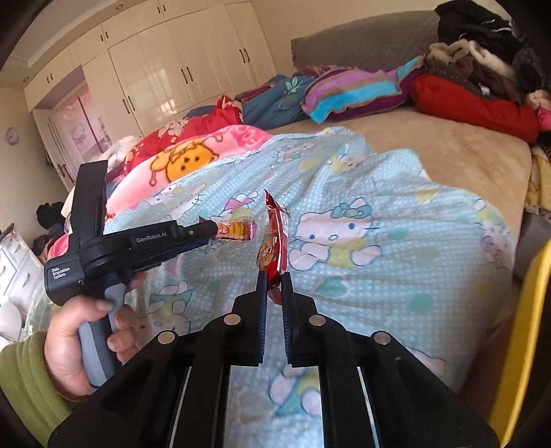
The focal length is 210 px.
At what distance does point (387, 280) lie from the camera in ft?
0.52

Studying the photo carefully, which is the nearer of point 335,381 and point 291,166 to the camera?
point 335,381

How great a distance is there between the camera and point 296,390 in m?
0.11

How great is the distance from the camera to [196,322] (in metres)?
0.18

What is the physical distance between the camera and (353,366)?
0.168 feet

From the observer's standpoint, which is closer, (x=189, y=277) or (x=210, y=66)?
(x=189, y=277)

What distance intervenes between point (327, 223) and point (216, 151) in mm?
416

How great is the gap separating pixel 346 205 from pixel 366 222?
4.2 centimetres

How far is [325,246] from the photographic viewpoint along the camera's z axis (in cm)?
21.3

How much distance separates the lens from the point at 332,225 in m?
0.23

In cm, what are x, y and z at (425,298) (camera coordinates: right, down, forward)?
(12.2, 5.8, 13.1)

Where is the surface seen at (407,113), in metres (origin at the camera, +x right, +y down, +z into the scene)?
(0.450, -0.382, 0.533)

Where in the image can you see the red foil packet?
(274, 241)

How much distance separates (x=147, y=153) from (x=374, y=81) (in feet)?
2.78

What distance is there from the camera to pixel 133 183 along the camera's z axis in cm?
51.1

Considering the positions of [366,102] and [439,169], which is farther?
[366,102]

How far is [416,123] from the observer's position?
17.23 inches

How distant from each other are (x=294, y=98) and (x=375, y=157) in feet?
2.12
